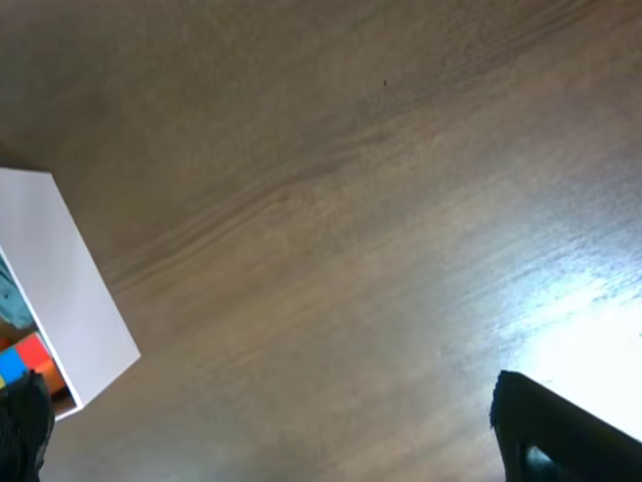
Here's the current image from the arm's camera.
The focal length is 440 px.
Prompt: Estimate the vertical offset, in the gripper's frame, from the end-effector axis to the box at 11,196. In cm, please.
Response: 3.4 cm down

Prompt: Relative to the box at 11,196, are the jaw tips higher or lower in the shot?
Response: Lower

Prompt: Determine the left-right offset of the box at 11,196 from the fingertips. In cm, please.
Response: 18.9 cm to the left

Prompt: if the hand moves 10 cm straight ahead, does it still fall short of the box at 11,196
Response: Yes

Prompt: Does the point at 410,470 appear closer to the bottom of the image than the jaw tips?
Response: Yes

